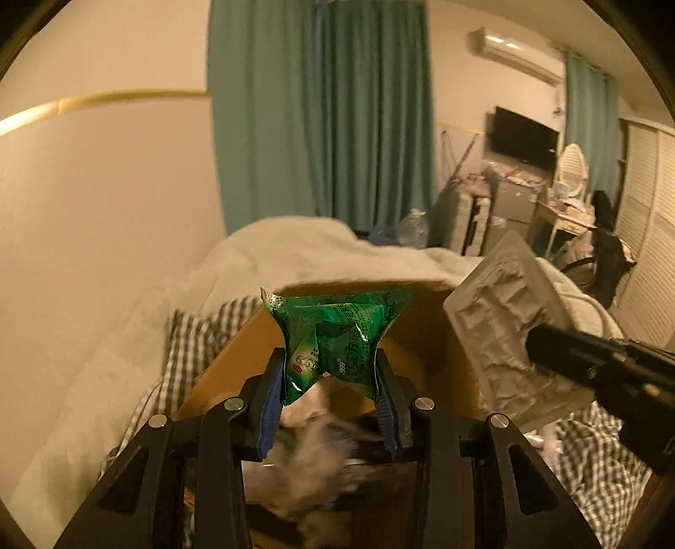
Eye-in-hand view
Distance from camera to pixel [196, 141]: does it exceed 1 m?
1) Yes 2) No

2)

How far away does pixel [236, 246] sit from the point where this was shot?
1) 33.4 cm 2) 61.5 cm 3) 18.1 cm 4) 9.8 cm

2)

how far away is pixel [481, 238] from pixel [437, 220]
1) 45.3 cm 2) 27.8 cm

1)

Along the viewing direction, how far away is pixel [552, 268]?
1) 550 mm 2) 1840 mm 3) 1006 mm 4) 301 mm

1)

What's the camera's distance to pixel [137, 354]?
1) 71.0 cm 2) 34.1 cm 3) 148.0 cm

2)

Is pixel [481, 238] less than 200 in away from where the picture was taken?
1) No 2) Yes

2)

